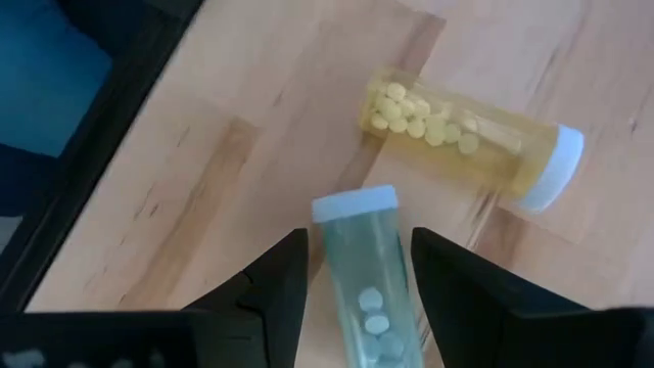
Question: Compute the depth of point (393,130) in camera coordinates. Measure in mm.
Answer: It's roughly 119 millimeters from the lens.

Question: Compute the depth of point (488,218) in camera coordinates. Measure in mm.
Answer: It's roughly 112 millimeters from the lens.

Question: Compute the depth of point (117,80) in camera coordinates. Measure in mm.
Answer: It's roughly 135 millimeters from the lens.

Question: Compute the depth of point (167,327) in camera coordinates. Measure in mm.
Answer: It's roughly 35 millimeters from the lens.

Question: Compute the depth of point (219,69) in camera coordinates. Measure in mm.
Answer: It's roughly 131 millimeters from the lens.

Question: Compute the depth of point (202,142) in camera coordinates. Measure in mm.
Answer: It's roughly 128 millimeters from the lens.

